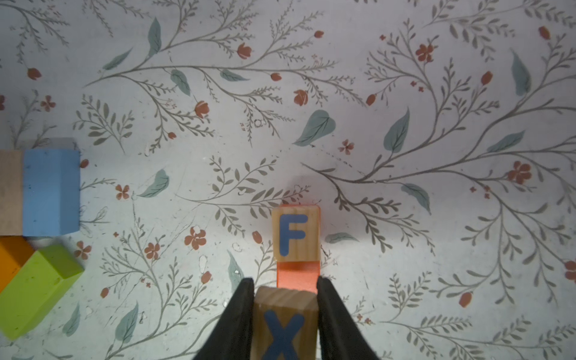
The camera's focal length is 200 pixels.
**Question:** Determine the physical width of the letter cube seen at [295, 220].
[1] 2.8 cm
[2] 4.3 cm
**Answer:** [1] 2.8 cm

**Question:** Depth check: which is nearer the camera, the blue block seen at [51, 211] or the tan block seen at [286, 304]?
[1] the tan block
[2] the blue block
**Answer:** [1] the tan block

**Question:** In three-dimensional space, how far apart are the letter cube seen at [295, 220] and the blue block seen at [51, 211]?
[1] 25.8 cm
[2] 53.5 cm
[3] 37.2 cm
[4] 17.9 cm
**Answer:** [4] 17.9 cm

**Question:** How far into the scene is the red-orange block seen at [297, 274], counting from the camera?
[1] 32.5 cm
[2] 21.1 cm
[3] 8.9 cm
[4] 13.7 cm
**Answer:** [4] 13.7 cm

